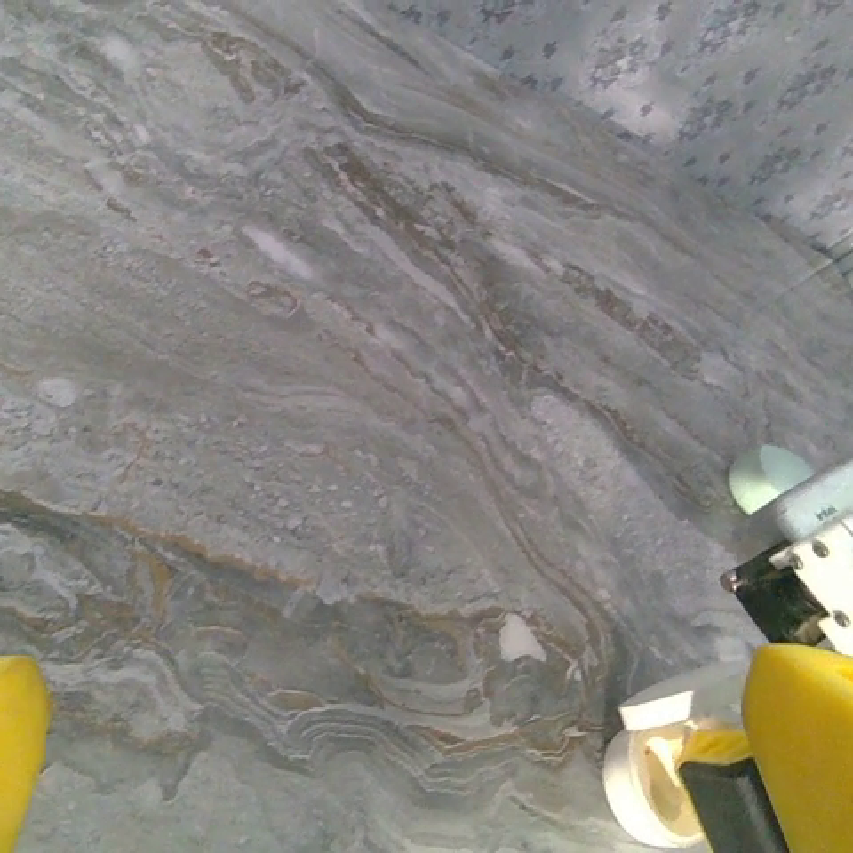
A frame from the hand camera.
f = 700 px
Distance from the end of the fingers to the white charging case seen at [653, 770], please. Distance is 191 mm.
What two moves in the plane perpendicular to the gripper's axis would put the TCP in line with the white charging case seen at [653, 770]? The gripper should go 91 mm right and 138 mm down.
